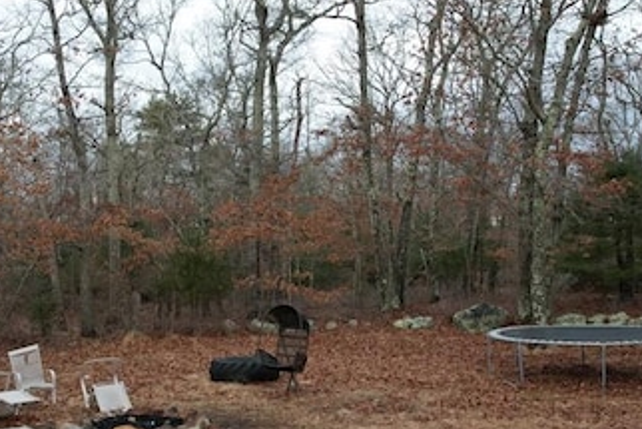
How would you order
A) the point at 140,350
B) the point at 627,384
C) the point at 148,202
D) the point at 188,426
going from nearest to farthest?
the point at 188,426
the point at 627,384
the point at 140,350
the point at 148,202

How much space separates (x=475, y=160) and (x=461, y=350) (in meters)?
4.98

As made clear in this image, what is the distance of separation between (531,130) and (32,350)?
1009cm

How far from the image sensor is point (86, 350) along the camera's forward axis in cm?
1172

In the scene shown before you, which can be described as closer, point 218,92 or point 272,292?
point 272,292

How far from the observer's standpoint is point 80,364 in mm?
10128

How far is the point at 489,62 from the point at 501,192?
9.65 feet

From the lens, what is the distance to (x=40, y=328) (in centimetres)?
1325

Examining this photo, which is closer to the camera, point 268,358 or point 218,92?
point 268,358

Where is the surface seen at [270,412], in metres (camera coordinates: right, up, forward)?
(-0.52, -2.00, 7.28)

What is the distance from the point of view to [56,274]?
42.2ft

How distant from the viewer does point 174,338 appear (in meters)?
12.7

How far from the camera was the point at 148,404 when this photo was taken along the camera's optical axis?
25.0ft

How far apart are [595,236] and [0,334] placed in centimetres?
1212

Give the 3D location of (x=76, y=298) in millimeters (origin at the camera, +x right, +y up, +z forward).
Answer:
(-5200, -1781, 14937)

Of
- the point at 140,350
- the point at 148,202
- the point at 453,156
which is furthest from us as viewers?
the point at 148,202

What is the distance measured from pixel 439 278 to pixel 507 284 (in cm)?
287

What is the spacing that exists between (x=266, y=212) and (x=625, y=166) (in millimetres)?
7448

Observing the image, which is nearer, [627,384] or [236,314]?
[627,384]

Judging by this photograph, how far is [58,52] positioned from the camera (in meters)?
14.0

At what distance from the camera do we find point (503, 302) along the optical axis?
57.2 feet

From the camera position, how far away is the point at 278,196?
1368cm

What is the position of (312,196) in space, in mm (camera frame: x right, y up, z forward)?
(-271, 444, 18932)
